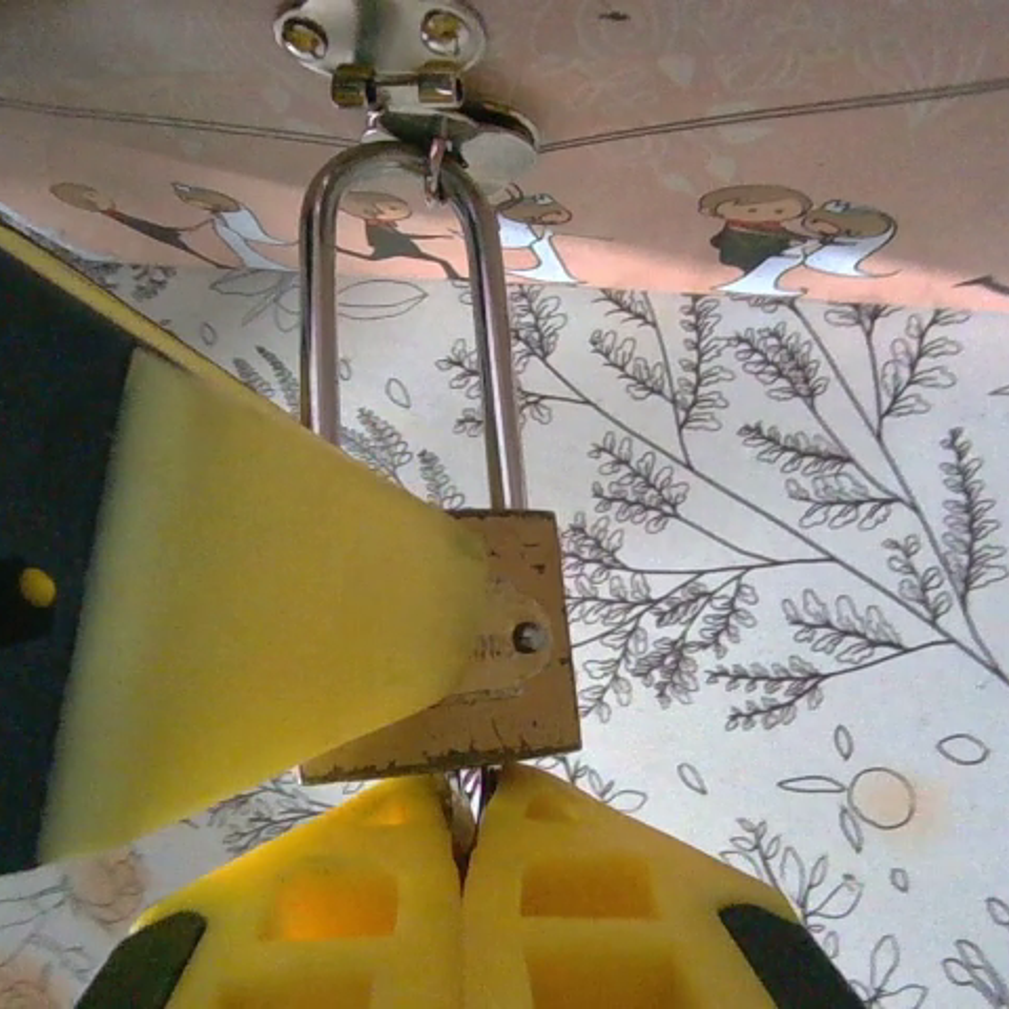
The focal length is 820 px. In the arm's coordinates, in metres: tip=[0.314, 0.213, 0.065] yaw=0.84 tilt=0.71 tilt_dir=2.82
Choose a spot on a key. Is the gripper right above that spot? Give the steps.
Key: pixel (463, 795)
Spot straight below the gripper: (552, 765)
Offset right in the image: about 0.004 m
Offset up in the image: about 0.004 m
Image right, in the arm's axes = (cos(yaw), sin(yaw)) = (cos(0.84), sin(0.84)) = (0.667, 0.745)
Image up, in the arm's axes = (-sin(yaw), cos(yaw)) = (-0.745, 0.667)
Move = offset right * image right + offset up * image up = 0.004 * (0.667, 0.745) + 0.004 * (-0.745, 0.667) = (0.000, 0.006) m
New position = tip + move = (0.314, 0.213) + (0.000, 0.006) = (0.314, 0.219) m
Distance to move = sqrt(0.000^2 + 0.006^2) = 0.006 m
Lined up (within 0.02 m)? 0.006 < 0.02, so yes
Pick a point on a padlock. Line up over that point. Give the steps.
Padlock: pixel (476, 640)
Spot straight below the gripper: (552, 765)
Offset right in the image: about 0.008 m (measured in the arm's xy plane; from this camera angle, the point appears left of the landing spot)
Offset up in the image: about 0.019 m
Image right, in the arm's axes = (cos(yaw), sin(yaw)) = (cos(0.84), sin(0.84)) = (0.667, 0.745)
Image up, in the arm's axes = (-sin(yaw), cos(yaw)) = (-0.745, 0.667)
Move = offset right * image right + offset up * image up = 0.008 * (0.667, 0.745) + 0.019 * (-0.745, 0.667) = (-0.009, 0.019) m
New position = tip + move = (0.314, 0.213) + (-0.009, 0.019) = (0.305, 0.232) m
Distance to move = sqrt((-0.009)^2 + 0.019^2) = 0.021 m
Lined up already (within 0.02 m)? 0.021 >= 0.02, so no
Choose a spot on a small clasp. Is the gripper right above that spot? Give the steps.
Small clasp: pixel (402, 85)
Spot straight below the gripper: (552, 765)
Offset right in the image: about 0.002 m
Offset up in the image: about 0.081 m
Image right, in the arm's axes = (cos(yaw), sin(yaw)) = (cos(0.84), sin(0.84)) = (0.667, 0.745)
Image up, in the arm's axes = (-sin(yaw), cos(yaw)) = (-0.745, 0.667)
Move = offset right * image right + offset up * image up = 0.002 * (0.667, 0.745) + 0.081 * (-0.745, 0.667) = (-0.059, 0.056) m
New position = tip + move = (0.314, 0.213) + (-0.059, 0.056) = (0.255, 0.269) m
Distance to move = sqrt((-0.059)^2 + 0.056^2) = 0.081 m
Lined up (within 0.02 m)? 0.081 >= 0.02, so no
